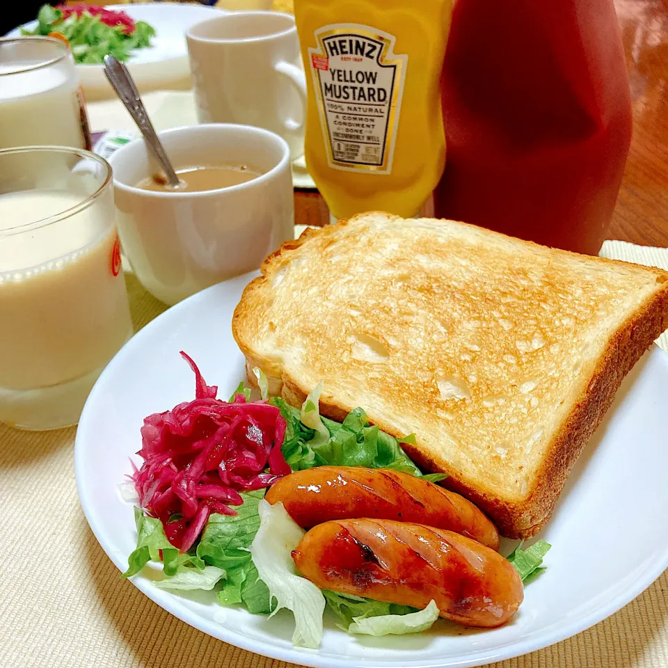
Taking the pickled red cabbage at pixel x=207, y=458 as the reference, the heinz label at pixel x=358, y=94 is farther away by 121 mm.
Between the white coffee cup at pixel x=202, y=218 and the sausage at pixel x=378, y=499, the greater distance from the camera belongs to the white coffee cup.
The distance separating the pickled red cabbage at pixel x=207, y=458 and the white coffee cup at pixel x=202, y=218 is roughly 144 mm.
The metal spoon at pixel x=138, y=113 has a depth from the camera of 497 mm.
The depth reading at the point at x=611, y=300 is 439 mm.
